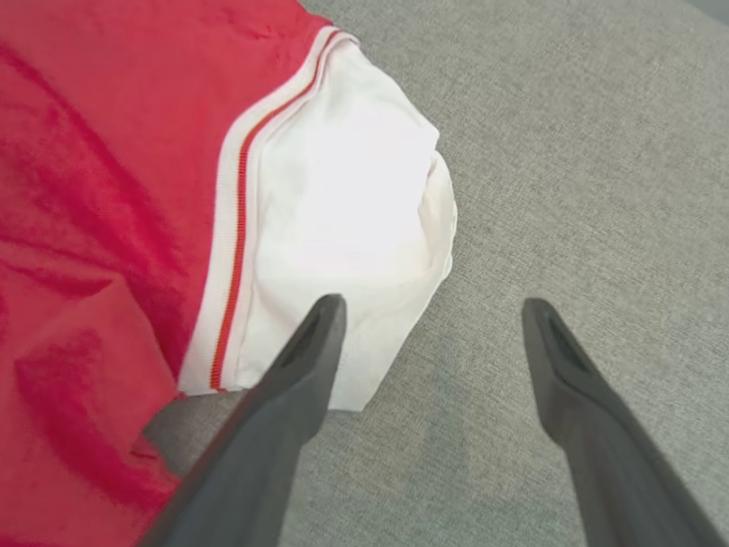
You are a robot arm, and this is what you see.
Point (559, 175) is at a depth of 18.9 cm.
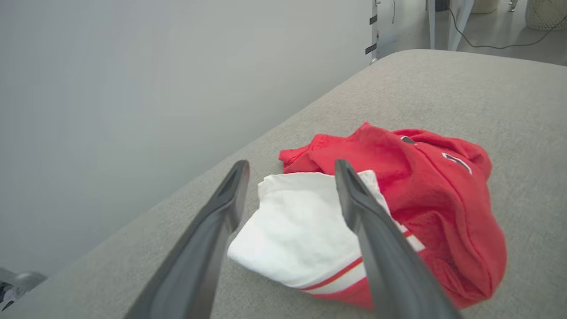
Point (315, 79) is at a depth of 67.0 cm.
